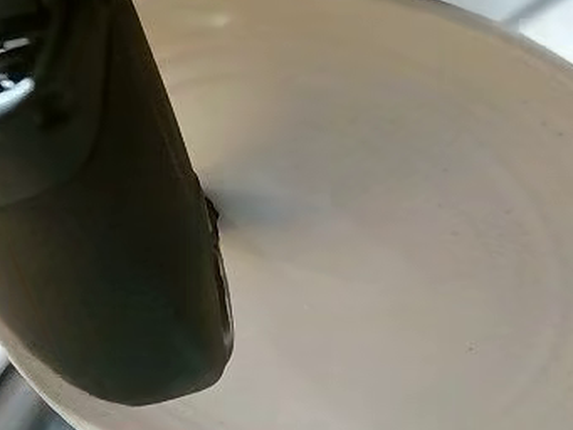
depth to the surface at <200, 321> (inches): 3.2
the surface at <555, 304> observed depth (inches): 5.2
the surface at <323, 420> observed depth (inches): 7.0
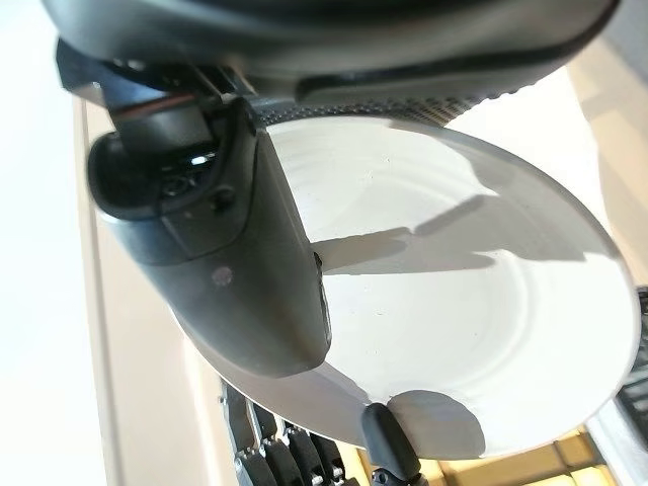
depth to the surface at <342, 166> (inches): 4.1
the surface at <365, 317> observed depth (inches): 5.9
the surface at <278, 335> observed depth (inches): 2.9
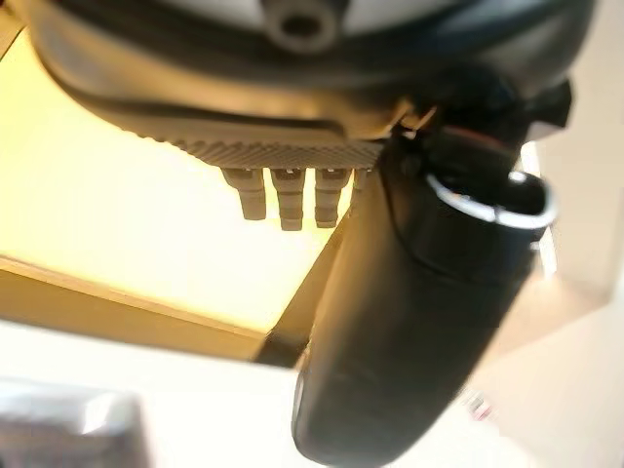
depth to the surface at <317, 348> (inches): 2.9
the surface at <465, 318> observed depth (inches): 2.1
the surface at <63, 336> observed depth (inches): 12.1
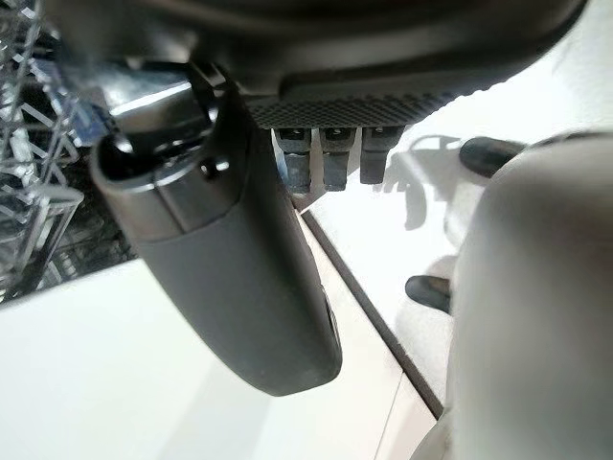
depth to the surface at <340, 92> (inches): 2.4
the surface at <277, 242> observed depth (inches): 2.5
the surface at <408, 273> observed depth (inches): 26.9
